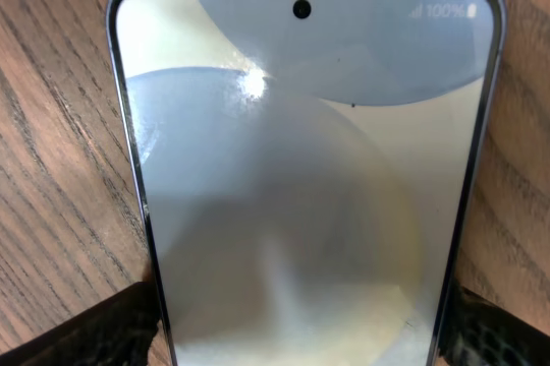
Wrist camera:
Operator: Aligning with the phone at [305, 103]. Lateral correction? Vertical correction? Measure in inches. Return JSON. Positive means left and down.
Robot: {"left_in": -0.1, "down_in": -2.2}
